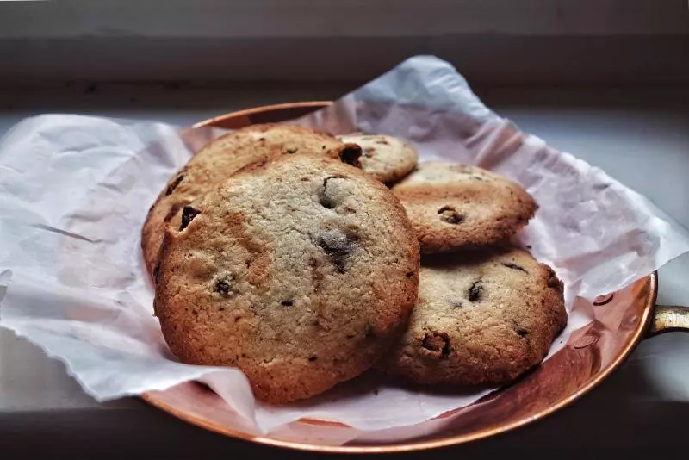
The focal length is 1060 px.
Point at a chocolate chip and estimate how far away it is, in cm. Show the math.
Location: (338, 248)
Endpoints: (328, 232), (350, 266)
Size in the image = sqrt((350 - 328)**2 + (266 - 232)**2) = 40 px
Real size ~ 1.2 cm
Distance = focal length * real size / size in the image = 1060 * 1.2 / 40 = 31.8 cm
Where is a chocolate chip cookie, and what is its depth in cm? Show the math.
Location: (289, 276)
Endpoints: (158, 315), (413, 238)
Size in the image = sqrt((413 - 158)**2 + (315 - 238)**2) = 266 px
Real size ~ 7.8 cm
Distance = focal length * real size / size in the image = 1060 * 7.8 / 266 = 31.1 cm
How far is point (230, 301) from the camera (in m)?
0.309
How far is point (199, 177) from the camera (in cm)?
35.5
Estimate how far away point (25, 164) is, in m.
0.358
